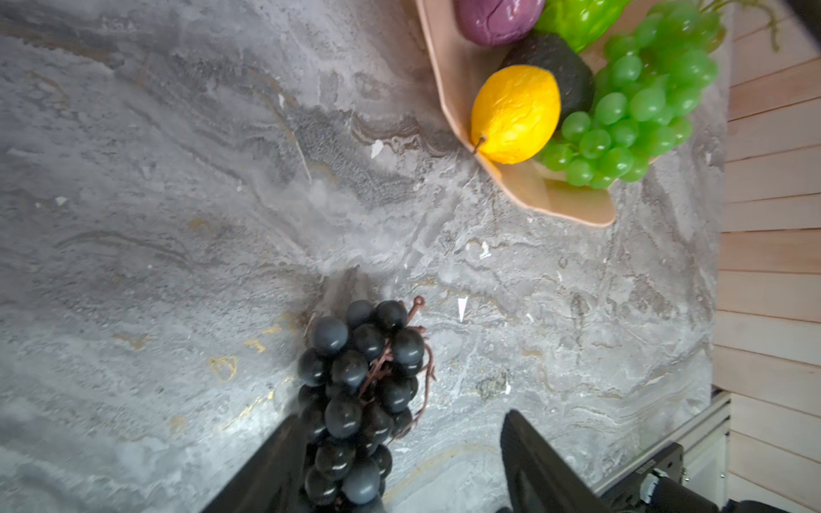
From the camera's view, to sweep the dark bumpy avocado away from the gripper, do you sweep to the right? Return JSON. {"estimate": "yes"}
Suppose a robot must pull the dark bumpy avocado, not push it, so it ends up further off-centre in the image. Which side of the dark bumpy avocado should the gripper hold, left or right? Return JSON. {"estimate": "right"}
